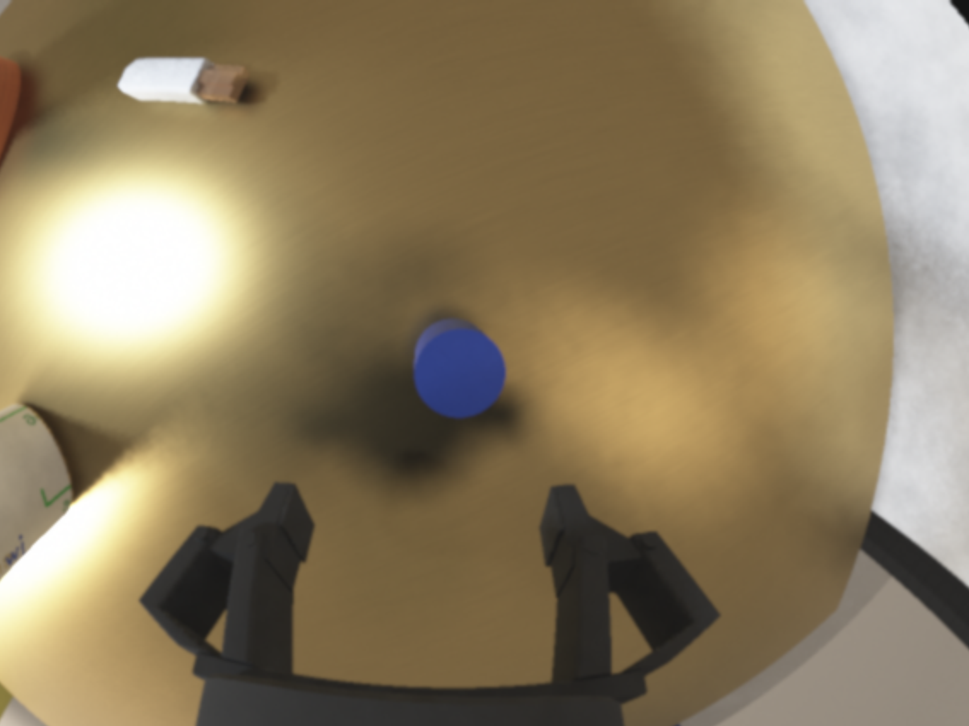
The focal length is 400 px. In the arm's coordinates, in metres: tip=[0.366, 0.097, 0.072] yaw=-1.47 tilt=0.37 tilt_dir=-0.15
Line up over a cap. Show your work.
Cap: at (458, 368)
Where the gripper would land: (420, 453)
Error right in the image ≈ 0.012 m
Error up in the image ≈ 0.038 m
Image right, in the arm's axes = (cos(yaw), sin(yaw)) = (cos(-1.47), sin(-1.47)) = (0.101, -0.995)
Image up, in the arm's axes = (-sin(yaw), cos(yaw)) = (0.995, 0.101)
Move = error right × image right + error up × image up = 0.012 × (0.101, -0.995) + 0.038 × (0.995, 0.101) = (0.039, -0.008) m
Goal = tip + move = (0.366, 0.097) + (0.039, -0.008) = (0.405, 0.089) m
Distance to move = √(0.039² + (-0.008)²) = 0.040 m
Lined up to begin with (within 0.02 m)? 0.040 ≥ 0.02, so no
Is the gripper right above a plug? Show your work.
Plug: at (183, 81)
Where the gripper would land: (420, 453)
Error right in the image ≈ -0.078 m
Error up in the image ≈ 0.140 m
Image right, in the arm's axes = (cos(yaw), sin(yaw)) = (cos(-1.47), sin(-1.47)) = (0.101, -0.995)
Image up, in the arm's axes = (-sin(yaw), cos(yaw)) = (0.995, 0.101)
Move = error right × image right + error up × image up = -0.078 × (0.101, -0.995) + 0.140 × (0.995, 0.101) = (0.131, 0.092) m
Goal = tip + move = (0.366, 0.097) + (0.131, 0.092) = (0.497, 0.189) m
Distance to move = √(0.131² + 0.092²) = 0.160 m
Lined up (within 0.02 m)? 0.160 ≥ 0.02, so no
